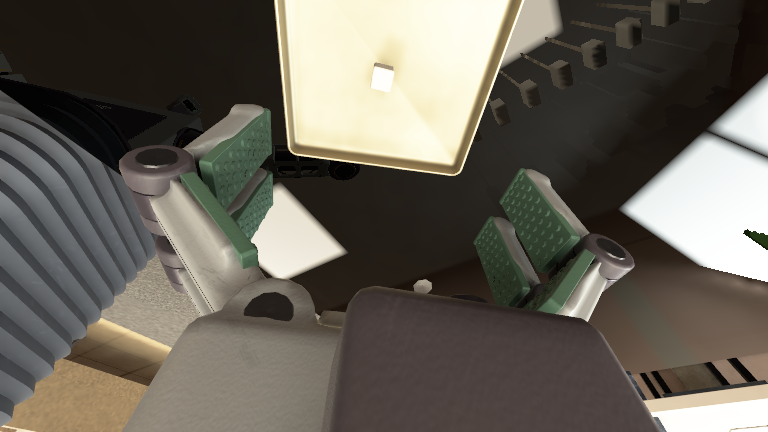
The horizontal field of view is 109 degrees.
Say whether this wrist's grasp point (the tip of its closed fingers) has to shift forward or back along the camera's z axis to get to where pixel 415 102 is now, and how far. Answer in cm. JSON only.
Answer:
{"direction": "forward", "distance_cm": 15.4}

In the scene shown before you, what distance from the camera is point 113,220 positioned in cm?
58.9

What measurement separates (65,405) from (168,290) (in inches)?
39.70

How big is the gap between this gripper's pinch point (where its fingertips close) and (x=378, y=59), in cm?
18.8

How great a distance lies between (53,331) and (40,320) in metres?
0.041

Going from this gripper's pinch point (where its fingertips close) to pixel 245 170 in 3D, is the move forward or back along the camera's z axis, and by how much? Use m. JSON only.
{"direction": "back", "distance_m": 0.035}

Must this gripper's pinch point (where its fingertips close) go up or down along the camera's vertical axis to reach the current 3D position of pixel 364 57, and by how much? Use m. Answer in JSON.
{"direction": "up", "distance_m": 0.138}

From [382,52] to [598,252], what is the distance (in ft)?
0.823

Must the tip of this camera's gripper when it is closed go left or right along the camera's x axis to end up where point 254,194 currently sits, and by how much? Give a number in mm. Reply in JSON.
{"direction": "left", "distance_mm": 57}

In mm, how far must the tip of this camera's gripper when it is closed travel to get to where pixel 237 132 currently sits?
69

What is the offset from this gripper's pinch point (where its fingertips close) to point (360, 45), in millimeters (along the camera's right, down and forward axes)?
(-25, -146, 122)

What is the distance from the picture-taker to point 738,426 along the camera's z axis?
1.096 metres

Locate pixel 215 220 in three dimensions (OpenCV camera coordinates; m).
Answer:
(-0.038, 0.001, 0.062)

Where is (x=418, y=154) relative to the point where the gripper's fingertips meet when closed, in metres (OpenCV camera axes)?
(0.039, -0.059, 0.193)

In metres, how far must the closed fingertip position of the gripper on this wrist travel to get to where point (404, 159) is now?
0.204

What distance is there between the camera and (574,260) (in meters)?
0.085

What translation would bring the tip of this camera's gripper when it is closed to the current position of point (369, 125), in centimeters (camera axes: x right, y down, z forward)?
(-1.9, -8.7, 17.1)

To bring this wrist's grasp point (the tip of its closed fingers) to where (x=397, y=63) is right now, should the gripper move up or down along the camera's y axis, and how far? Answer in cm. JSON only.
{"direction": "up", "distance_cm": 13.4}

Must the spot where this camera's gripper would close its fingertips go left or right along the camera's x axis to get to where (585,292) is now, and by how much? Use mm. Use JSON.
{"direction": "right", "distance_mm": 55}

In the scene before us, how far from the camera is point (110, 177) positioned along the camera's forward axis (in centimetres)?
56.0
